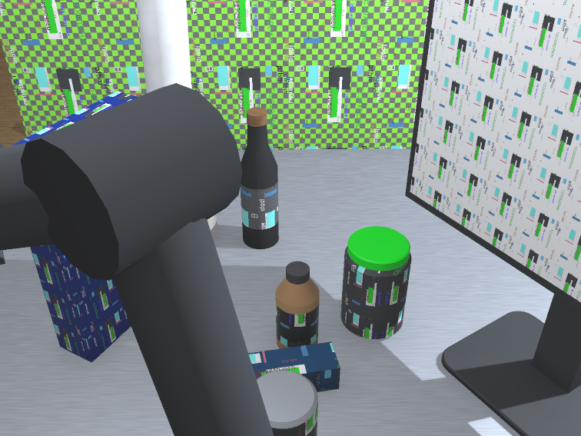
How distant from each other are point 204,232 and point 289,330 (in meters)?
0.449

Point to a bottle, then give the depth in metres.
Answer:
(297, 307), 0.779 metres

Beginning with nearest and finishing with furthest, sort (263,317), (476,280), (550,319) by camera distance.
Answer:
(550,319)
(263,317)
(476,280)

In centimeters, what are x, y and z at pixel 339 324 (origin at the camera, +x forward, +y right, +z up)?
(87.7, 6.9, -15.0)

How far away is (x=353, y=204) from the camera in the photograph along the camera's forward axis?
113.0 cm

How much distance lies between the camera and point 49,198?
13.73 inches

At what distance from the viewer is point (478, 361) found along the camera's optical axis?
0.807 m

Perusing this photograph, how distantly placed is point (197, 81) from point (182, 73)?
35.3 cm

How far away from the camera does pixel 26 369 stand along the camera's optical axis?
809 mm

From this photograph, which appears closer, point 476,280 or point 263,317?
point 263,317

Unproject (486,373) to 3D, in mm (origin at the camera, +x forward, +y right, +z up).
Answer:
(792, 248, -197)

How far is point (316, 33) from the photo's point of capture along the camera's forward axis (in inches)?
45.73

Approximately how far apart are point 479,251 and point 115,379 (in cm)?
59.5

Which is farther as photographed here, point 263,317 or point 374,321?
point 263,317

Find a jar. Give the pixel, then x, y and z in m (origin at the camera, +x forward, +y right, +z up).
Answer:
[375, 282], at (0.789, 0.107, -0.082)

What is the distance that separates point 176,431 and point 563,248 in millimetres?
477

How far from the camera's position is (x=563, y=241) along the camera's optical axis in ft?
2.249

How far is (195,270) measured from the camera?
0.371 m

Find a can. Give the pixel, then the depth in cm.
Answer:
(290, 409), 62.3 cm

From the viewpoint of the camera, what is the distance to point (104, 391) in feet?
2.556
